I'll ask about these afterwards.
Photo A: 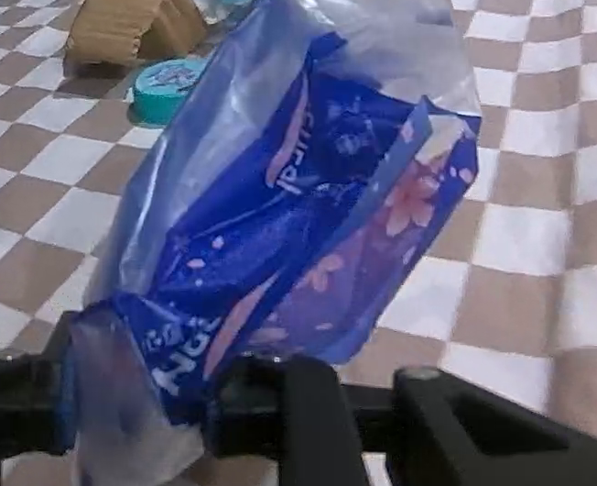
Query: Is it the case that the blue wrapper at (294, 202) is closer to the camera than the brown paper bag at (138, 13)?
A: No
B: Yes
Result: B: Yes
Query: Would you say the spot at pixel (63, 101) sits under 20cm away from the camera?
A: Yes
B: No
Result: B: No
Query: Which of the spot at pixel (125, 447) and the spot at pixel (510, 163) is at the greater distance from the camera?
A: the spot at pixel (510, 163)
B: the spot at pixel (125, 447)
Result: A: the spot at pixel (510, 163)
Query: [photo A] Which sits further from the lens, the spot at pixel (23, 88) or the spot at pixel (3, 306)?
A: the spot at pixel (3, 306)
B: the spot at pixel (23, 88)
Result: B: the spot at pixel (23, 88)
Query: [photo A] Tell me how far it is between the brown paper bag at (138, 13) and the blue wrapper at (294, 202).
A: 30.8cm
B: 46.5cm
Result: A: 30.8cm
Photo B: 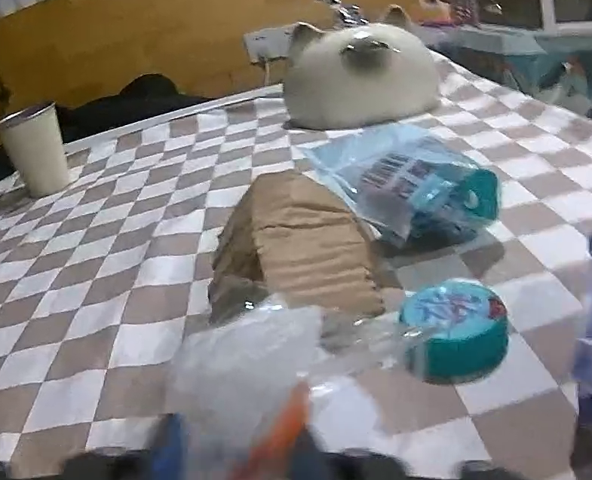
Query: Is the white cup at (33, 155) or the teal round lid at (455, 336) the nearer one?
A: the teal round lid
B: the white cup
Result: A: the teal round lid
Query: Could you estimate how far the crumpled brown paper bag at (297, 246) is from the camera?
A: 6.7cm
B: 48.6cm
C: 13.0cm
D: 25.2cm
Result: D: 25.2cm
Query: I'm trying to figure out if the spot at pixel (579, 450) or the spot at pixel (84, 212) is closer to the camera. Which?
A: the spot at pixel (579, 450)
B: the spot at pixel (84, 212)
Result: A: the spot at pixel (579, 450)
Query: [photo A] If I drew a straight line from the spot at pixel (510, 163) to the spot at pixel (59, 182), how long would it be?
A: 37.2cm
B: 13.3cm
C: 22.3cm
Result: C: 22.3cm
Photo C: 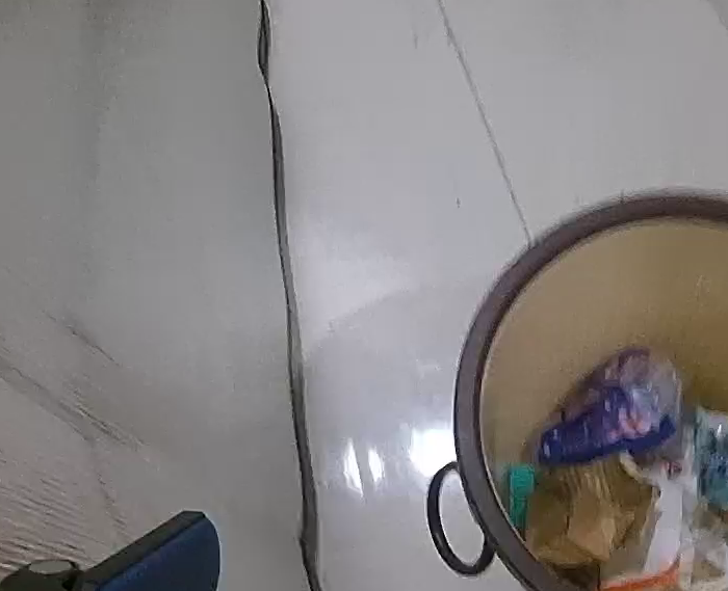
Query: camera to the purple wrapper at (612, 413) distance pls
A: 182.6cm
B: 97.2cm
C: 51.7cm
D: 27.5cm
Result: C: 51.7cm
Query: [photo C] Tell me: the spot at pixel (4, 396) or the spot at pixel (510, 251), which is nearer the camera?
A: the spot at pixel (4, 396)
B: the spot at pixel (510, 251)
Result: A: the spot at pixel (4, 396)
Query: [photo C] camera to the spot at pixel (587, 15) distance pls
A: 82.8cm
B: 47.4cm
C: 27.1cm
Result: A: 82.8cm
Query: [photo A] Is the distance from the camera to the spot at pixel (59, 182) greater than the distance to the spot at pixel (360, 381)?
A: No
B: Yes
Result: B: Yes
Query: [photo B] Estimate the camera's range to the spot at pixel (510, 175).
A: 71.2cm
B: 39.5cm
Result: B: 39.5cm
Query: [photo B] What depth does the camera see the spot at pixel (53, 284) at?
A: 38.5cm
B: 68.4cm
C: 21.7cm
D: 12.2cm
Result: A: 38.5cm
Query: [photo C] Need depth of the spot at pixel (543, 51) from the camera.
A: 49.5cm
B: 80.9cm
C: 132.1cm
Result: B: 80.9cm
